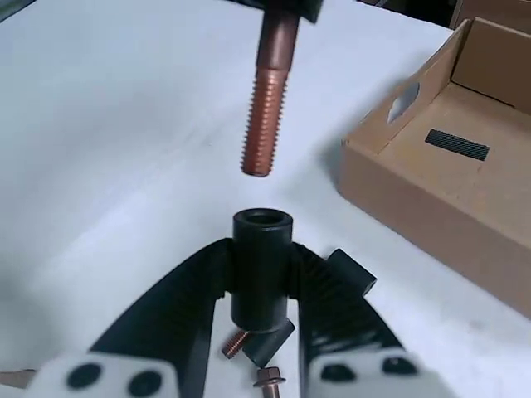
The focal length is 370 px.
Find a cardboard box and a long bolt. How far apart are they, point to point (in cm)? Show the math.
Cardboard box: at (460, 205), depth ~ 22.6 cm
Long bolt: at (268, 376), depth ~ 23.1 cm
Difference in the image plane ~ 15.7 cm
Depth difference = 23.1 - 22.6 = 0.5 cm
Total distance = sqrt(difference in the image plane**2 + depth difference**2) = sqrt(15.7**2 + 0.5**2) = 15.7 cm
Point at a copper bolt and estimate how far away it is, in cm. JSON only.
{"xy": [279, 24], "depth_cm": 10.3}
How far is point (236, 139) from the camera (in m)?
0.36
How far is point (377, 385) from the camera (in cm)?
7.3
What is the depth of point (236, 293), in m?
0.13
